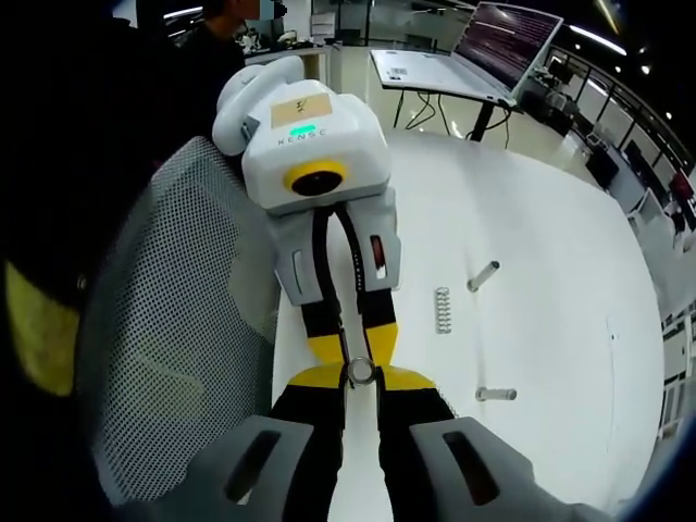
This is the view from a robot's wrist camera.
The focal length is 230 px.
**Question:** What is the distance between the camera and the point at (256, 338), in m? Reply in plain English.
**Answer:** About 0.235 m from the camera.

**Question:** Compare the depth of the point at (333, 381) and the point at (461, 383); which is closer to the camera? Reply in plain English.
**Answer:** The point at (333, 381) sits closer.

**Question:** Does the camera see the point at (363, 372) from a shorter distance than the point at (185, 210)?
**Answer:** yes

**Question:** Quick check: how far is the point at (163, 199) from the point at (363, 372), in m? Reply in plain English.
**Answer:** I get 0.201 m.

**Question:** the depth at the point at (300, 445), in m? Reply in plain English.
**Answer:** About 0.046 m.

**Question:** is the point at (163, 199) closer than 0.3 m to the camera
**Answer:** yes

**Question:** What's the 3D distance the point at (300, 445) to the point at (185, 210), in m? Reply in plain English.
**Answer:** Best guess: 0.201 m.

